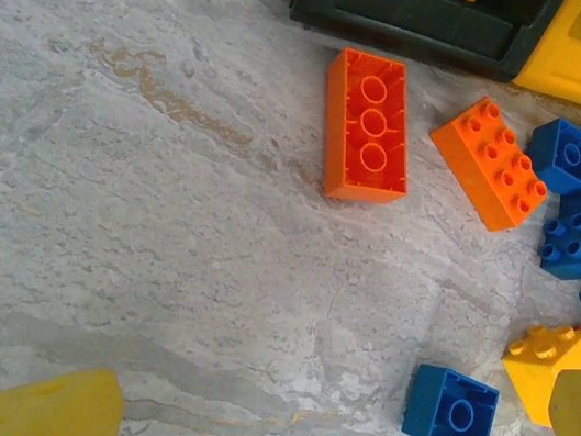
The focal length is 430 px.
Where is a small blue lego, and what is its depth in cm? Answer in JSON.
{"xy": [561, 152], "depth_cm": 23.9}
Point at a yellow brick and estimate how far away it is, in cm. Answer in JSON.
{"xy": [535, 360], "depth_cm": 20.7}
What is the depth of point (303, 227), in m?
0.192
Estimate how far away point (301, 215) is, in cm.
19.3
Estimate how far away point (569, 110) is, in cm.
28.0
